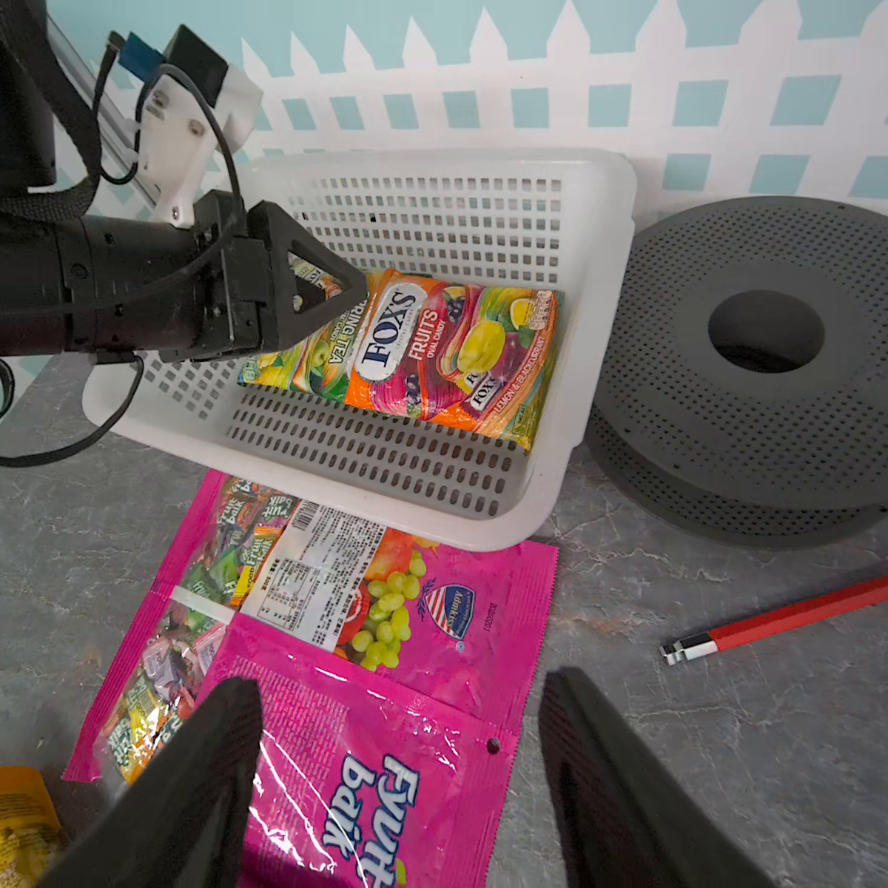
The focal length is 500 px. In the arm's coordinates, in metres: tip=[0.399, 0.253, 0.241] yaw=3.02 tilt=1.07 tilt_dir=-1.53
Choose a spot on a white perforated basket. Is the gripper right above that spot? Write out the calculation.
White perforated basket: at (477, 217)
Spot straight below the gripper: (515, 759)
Gap right in the image: about 0.016 m (measured in the arm's xy plane; from this camera angle, the point appears left of the landing spot)
Gap up in the image: about 0.342 m
Image right, in the arm's axes = (cos(yaw), sin(yaw)) = (cos(3.02), sin(3.02)) = (-0.993, 0.121)
Image up, in the arm's axes = (-sin(yaw), cos(yaw)) = (-0.121, -0.993)
Move = gap right * image right + gap up * image up = 0.016 * (-0.993, 0.121) + 0.342 * (-0.121, -0.993) = (-0.057, -0.338) m
Target = tip + move = (0.399, 0.253) + (-0.057, -0.338) = (0.342, -0.085) m
Distance to move = sqrt((-0.057)^2 + (-0.338)^2) = 0.343 m
Lined up (within 0.02 m)? 0.343 >= 0.02, so no
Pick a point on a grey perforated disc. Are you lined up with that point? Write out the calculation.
Grey perforated disc: at (847, 386)
Spot straight below the gripper: (515, 759)
Gap right in the image: about 0.193 m
Gap up in the image: about 0.152 m
Image right, in the arm's axes = (cos(yaw), sin(yaw)) = (cos(3.02), sin(3.02)) = (-0.993, 0.121)
Image up, in the arm's axes = (-sin(yaw), cos(yaw)) = (-0.121, -0.993)
Move = gap right * image right + gap up * image up = 0.193 * (-0.993, 0.121) + 0.152 * (-0.121, -0.993) = (-0.210, -0.128) m
Target = tip + move = (0.399, 0.253) + (-0.210, -0.128) = (0.189, 0.125) m
Distance to move = sqrt((-0.210)^2 + (-0.128)^2) = 0.246 m
Lined up (within 0.02 m)? 0.246 >= 0.02, so no
